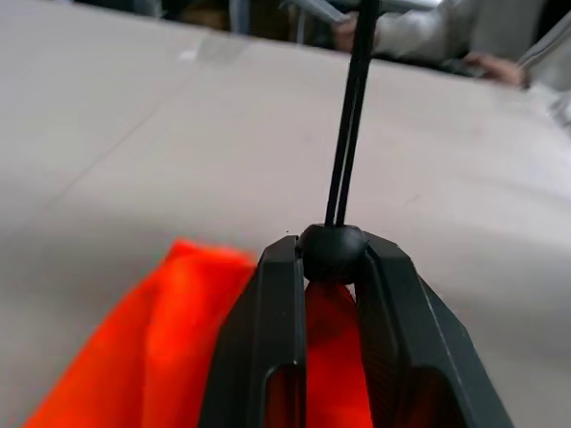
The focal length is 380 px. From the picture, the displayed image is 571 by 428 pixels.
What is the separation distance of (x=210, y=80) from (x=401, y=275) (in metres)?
0.358

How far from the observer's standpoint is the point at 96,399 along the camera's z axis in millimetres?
132

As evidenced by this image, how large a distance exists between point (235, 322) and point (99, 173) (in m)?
0.218

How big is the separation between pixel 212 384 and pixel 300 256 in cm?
3.7

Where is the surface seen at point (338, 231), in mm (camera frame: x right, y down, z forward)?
(13, 4, 94)

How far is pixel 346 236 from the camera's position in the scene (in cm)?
9.2

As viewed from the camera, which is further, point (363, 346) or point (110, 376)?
point (110, 376)

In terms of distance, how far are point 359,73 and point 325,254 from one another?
4.3cm

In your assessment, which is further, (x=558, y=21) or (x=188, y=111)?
(x=558, y=21)

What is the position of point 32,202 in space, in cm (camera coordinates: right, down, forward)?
(-14.8, -0.7, 22.1)

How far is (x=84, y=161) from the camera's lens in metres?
0.257

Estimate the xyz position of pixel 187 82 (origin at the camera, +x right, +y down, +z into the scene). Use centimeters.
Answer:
(-9.6, -13.0, 37.5)

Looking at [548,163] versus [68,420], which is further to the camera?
[548,163]

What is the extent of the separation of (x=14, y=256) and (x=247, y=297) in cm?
17.3

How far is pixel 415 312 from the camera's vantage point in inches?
2.62

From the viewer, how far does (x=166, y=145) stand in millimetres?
285

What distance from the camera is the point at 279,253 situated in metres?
0.089

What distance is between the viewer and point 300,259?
0.288 feet

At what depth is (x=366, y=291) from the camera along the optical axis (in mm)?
81

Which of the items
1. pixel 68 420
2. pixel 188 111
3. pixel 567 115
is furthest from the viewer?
pixel 567 115

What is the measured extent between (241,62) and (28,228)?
0.306 meters

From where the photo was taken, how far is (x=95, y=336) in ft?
0.475

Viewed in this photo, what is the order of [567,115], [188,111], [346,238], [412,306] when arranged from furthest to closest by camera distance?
[567,115]
[188,111]
[346,238]
[412,306]
